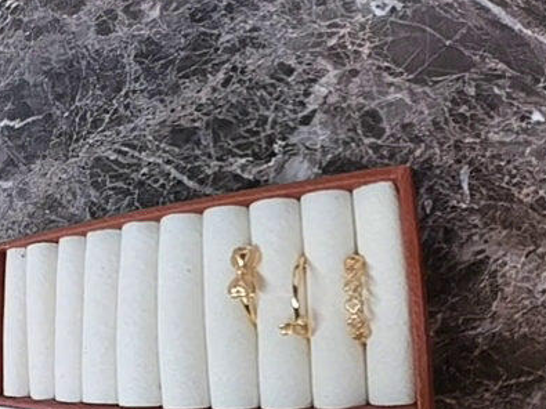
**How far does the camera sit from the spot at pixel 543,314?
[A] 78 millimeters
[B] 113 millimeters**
B

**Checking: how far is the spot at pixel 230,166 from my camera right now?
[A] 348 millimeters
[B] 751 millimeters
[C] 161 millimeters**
C

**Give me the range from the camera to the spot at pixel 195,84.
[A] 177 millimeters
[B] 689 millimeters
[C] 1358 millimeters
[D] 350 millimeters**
A

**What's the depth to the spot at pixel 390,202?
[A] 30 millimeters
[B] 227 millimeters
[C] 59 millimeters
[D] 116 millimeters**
D

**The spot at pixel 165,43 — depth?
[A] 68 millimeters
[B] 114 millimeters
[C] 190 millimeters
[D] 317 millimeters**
C

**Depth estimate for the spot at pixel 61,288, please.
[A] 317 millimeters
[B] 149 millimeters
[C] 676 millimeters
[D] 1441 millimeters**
B

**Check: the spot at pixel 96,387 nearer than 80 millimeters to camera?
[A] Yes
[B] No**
B

